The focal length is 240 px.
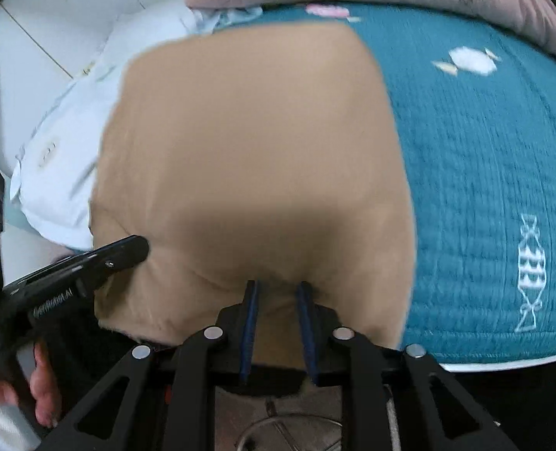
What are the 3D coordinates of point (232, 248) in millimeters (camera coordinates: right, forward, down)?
(-25, 130, 13)

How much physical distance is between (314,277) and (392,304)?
4.7 centimetres

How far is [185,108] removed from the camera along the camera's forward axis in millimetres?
143

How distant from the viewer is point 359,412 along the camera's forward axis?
4.1 cm

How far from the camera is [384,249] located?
119 millimetres

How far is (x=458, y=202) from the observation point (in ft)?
0.47

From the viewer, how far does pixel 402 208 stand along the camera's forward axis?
12.2cm

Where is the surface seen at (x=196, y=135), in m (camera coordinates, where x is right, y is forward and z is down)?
(-0.051, 0.138, -0.057)

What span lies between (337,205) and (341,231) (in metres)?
0.01

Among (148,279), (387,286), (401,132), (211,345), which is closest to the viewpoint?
(211,345)

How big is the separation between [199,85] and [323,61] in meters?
0.09

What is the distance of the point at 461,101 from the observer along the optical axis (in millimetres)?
166

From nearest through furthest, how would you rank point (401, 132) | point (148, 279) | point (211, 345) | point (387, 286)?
point (211, 345)
point (387, 286)
point (148, 279)
point (401, 132)

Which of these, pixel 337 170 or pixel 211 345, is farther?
pixel 337 170

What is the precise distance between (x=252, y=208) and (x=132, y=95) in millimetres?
162

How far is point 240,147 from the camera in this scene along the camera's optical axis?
5.20 inches

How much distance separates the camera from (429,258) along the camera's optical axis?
13.9cm

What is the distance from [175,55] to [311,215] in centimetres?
18.1

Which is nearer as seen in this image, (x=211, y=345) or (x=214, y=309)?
(x=211, y=345)

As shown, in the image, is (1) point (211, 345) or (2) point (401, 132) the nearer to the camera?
(1) point (211, 345)

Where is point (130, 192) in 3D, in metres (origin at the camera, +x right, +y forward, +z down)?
(-0.106, 0.148, -0.024)

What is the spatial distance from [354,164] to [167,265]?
0.13 m

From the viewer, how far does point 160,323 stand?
13.4 cm
